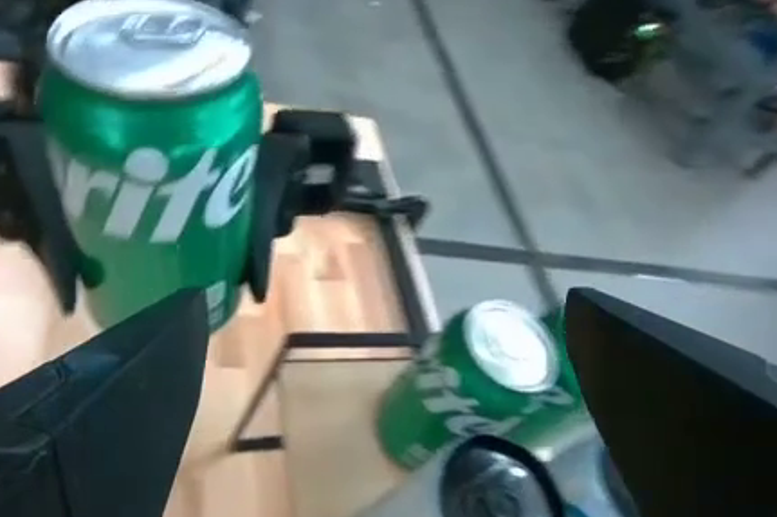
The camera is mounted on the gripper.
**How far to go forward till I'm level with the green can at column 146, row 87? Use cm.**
5.7 cm

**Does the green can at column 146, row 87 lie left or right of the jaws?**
left

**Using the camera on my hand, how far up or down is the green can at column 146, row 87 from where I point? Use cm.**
up by 3.4 cm

